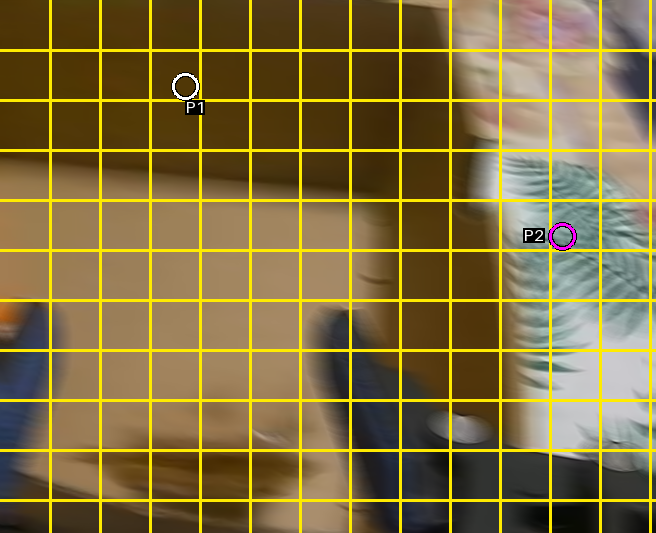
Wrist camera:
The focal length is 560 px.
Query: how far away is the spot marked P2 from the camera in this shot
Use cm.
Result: 33 cm.
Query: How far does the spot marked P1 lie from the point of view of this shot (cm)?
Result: 29 cm.
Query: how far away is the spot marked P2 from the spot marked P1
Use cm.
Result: 24 cm.
